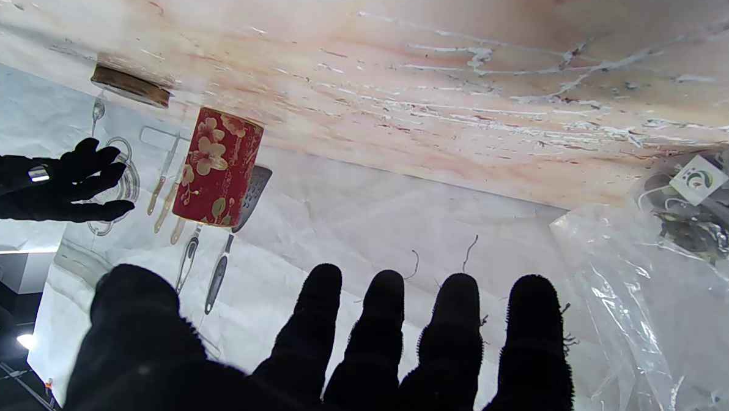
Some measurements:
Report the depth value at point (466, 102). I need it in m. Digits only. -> 0.206
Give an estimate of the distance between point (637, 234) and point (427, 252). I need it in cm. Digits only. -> 40.3
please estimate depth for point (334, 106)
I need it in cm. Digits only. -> 29.9
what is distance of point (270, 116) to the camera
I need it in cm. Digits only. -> 42.4
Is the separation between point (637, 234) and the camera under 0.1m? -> No
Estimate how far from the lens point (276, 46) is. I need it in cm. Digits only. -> 19.8
